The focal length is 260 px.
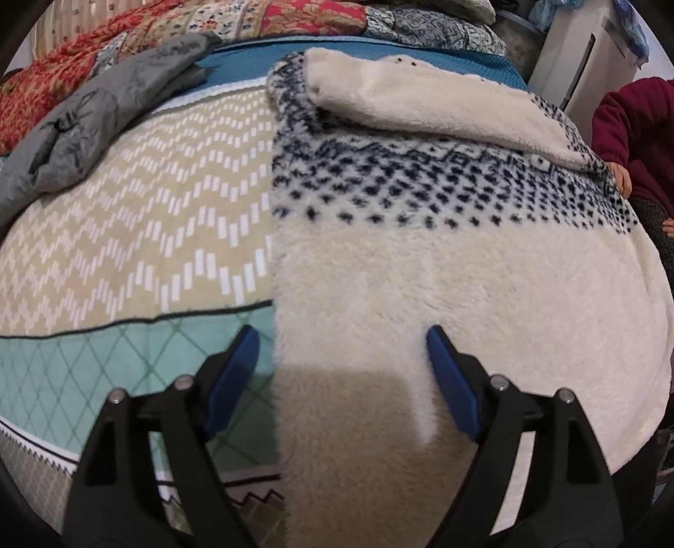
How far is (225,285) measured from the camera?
118 millimetres

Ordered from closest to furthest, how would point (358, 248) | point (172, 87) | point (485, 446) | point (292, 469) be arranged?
1. point (485, 446)
2. point (292, 469)
3. point (358, 248)
4. point (172, 87)

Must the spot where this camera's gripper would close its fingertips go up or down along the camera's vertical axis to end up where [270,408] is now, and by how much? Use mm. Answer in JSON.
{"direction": "down", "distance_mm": 22}

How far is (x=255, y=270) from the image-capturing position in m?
0.123

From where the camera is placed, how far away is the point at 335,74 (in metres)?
0.172

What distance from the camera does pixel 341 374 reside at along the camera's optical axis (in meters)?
0.089

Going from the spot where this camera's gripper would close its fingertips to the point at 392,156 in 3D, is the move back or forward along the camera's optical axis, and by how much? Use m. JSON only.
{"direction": "forward", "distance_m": 0.027}

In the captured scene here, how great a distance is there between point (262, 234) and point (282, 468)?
11.1cm

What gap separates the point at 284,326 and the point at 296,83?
19.8 centimetres

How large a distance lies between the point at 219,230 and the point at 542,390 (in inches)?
7.38

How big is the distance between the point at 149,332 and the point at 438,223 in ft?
0.521

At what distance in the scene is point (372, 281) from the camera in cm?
10.9

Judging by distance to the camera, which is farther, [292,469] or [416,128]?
[416,128]

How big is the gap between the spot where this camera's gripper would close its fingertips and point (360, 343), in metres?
0.036

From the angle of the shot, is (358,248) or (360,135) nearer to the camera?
(358,248)

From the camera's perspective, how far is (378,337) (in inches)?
3.83

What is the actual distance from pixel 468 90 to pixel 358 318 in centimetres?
26.4

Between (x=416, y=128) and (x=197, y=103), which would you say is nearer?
(x=416, y=128)

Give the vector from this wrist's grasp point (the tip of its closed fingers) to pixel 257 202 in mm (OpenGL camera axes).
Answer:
(-49, 74, -15)

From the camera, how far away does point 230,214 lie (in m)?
0.141

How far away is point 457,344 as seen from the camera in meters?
0.097

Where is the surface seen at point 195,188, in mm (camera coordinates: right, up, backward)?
(-100, 55, -152)

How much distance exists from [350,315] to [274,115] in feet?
0.659

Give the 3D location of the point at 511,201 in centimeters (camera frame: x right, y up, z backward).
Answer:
(11.4, 4.5, -14.4)

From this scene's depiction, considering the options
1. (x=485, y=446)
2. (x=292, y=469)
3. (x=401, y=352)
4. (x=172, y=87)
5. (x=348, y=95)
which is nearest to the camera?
(x=485, y=446)

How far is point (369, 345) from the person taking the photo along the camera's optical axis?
9.5 cm

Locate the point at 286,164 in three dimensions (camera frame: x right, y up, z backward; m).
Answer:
(-0.031, 0.060, -0.139)
